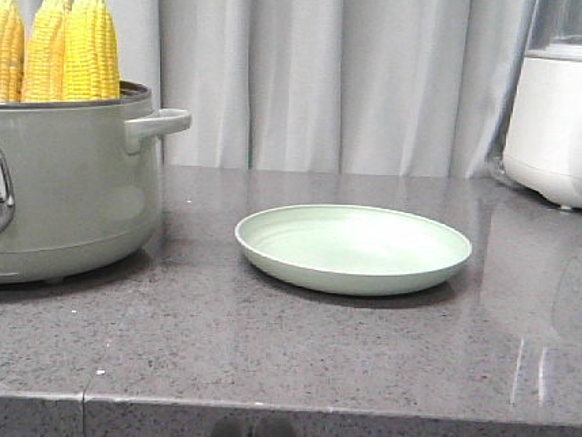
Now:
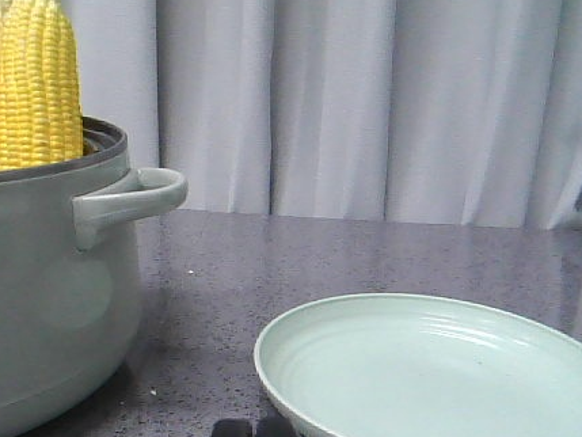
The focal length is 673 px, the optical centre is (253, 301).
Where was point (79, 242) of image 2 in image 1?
[128, 148]
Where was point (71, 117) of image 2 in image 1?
[114, 78]
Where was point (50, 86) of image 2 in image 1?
[101, 57]
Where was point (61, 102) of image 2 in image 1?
[108, 68]
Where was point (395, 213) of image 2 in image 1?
[347, 167]
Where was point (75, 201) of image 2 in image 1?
[125, 122]
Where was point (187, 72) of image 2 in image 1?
[183, 56]
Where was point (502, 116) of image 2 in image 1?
[427, 88]
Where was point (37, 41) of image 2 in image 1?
[92, 28]
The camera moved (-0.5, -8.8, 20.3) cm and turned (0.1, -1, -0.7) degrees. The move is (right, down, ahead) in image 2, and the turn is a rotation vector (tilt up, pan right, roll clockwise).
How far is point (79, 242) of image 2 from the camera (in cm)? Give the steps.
Match in image 1: (128, 148)
Lens distortion: small
Corrected for the turn = (128, 148) rotated by (-0.1, 1, 0.7) degrees = (142, 148)
Parallax in y = 148 - 242 = -94 px
Pixels from centre = 148 - 301 = -153 px
Depth = (focal length * move down - pixels from centre * move ahead) / parallax = (673 * (-8.8) - (-153) * 20.3) / (-94) = (-5922.4 - (-3105.9)) / (-94) = -2816.5 / (-94) = 30.0 cm
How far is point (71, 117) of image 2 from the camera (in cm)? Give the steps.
Match in image 1: (114, 78)
Lens distortion: small
Corrected for the turn = (114, 78) rotated by (-0.1, 1, 0.7) degrees = (129, 78)
Parallax in x = 129 - 71 = 58 px
Pixels from centre = 129 - 253 = -124 px
Depth = (focal length * move right - pixels from centre * move ahead) / parallax = (673 * (-0.5) - (-124) * 20.3) / 58 = (-336.5 - (-2517.2)) / 58 = 2180.7 / 58 = 37.6 cm
